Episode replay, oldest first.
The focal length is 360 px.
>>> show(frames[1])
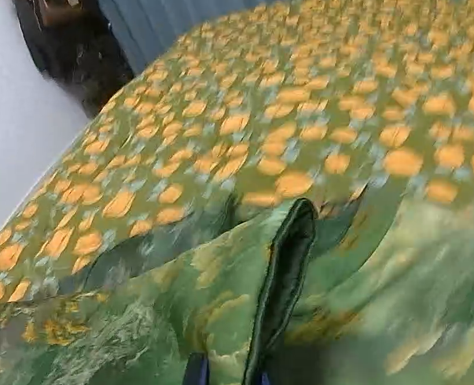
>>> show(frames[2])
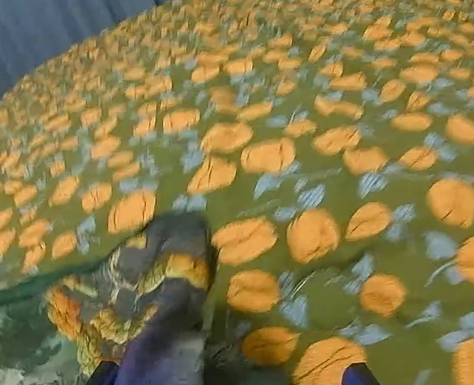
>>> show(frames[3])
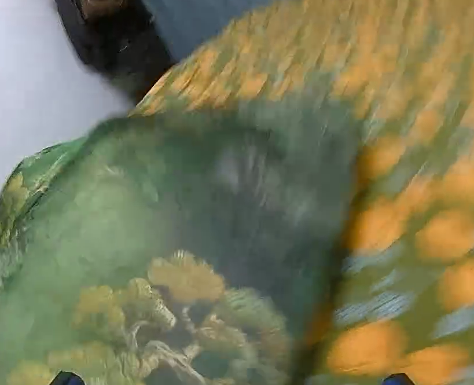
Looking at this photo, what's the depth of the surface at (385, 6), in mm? 759
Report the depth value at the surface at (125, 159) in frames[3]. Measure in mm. 192
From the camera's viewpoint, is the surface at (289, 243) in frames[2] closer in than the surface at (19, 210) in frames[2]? Yep.
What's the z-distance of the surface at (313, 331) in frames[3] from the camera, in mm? 165
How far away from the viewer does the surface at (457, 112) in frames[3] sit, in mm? 305
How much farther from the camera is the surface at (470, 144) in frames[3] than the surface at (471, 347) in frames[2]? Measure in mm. 134
